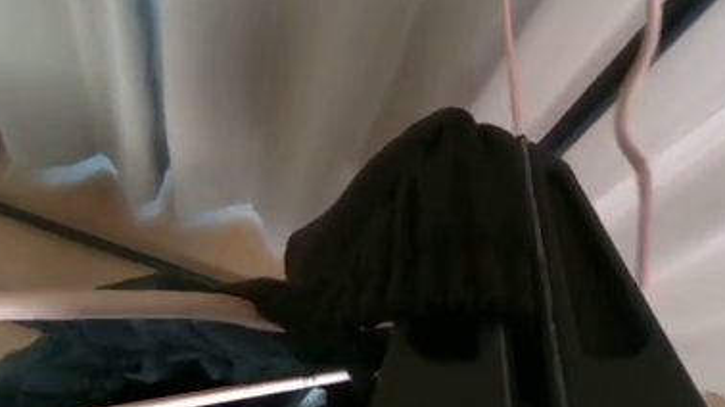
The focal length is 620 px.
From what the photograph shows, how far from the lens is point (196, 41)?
80.7 cm

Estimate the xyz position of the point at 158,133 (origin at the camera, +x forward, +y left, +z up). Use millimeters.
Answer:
(1041, 319, 112)

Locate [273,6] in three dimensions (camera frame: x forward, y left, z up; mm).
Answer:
(780, 106, 243)

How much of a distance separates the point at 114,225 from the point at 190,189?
20.7 cm

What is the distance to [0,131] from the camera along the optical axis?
114.0cm

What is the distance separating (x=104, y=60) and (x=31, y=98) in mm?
228

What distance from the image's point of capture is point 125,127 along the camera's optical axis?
102.7cm

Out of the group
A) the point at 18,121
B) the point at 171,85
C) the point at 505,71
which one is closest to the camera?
the point at 505,71

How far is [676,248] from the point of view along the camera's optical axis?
2.778 ft

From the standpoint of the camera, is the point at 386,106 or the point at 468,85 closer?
the point at 468,85

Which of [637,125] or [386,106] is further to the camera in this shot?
[386,106]

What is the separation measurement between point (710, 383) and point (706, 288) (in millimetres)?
388

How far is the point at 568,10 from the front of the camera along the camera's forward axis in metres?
0.546

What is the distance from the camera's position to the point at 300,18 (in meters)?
0.743

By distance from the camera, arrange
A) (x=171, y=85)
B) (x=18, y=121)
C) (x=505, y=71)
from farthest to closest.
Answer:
(x=18, y=121) > (x=171, y=85) > (x=505, y=71)

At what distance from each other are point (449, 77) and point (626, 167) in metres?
0.258

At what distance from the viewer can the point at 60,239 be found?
121.9 cm

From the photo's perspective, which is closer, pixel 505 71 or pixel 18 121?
pixel 505 71

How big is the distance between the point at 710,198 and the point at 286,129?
602 mm

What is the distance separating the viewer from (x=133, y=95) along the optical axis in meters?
0.955

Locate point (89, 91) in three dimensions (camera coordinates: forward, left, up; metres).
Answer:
(1.088, 0.443, 0.186)

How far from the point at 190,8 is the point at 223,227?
614 mm

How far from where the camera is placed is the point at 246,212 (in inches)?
50.54
